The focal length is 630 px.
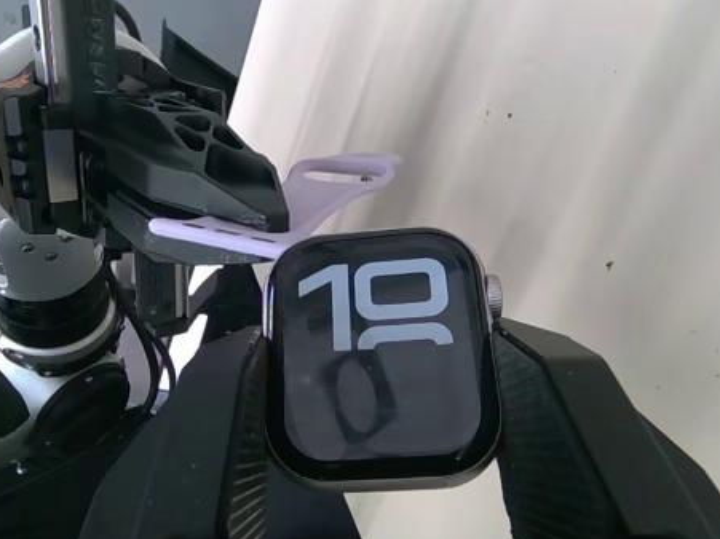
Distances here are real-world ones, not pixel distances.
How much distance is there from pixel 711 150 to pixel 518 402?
95mm

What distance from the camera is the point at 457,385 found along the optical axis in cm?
9.0

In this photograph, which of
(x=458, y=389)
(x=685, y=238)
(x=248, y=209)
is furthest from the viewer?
(x=685, y=238)

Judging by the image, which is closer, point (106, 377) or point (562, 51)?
point (562, 51)

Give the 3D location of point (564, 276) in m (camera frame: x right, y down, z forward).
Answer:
(0.056, 0.002, 0.178)

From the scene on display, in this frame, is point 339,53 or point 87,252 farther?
point 339,53

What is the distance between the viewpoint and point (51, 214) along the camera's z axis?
0.154m

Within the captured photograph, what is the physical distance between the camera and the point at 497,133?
219 mm

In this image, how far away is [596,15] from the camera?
0.613 ft

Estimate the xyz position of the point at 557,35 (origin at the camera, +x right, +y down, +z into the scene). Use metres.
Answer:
(0.061, -0.072, 0.200)

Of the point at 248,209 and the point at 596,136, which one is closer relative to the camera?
the point at 248,209

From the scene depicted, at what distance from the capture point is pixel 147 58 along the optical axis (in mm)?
187

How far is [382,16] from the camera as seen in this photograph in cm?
32.8

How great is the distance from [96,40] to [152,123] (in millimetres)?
30

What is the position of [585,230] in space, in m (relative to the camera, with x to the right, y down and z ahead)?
(0.060, -0.010, 0.174)

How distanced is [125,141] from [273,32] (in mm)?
438

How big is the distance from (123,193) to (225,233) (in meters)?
0.040

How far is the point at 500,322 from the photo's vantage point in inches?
3.78

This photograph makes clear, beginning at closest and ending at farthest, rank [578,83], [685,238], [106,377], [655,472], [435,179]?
[655,472] < [685,238] < [578,83] < [435,179] < [106,377]

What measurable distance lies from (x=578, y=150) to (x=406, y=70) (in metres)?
0.129

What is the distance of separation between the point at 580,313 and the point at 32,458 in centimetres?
29.8

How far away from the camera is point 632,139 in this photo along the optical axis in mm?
166

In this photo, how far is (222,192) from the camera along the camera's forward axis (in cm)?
11.6
